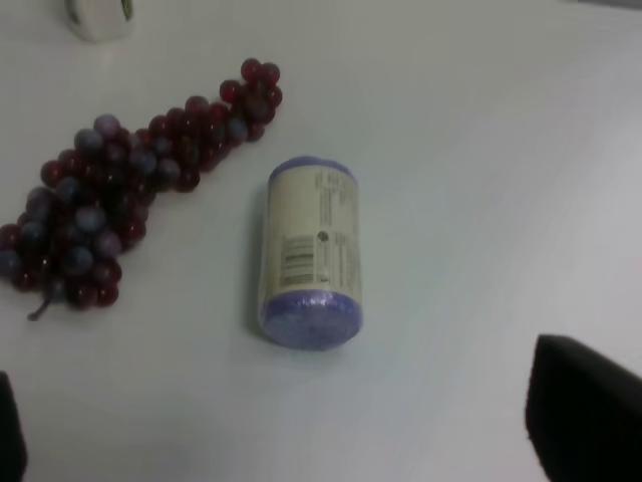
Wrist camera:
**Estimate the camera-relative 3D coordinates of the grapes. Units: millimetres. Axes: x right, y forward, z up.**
(-132, 398, 34)

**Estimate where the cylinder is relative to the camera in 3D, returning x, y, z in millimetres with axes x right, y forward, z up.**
(-10, 360, 1)

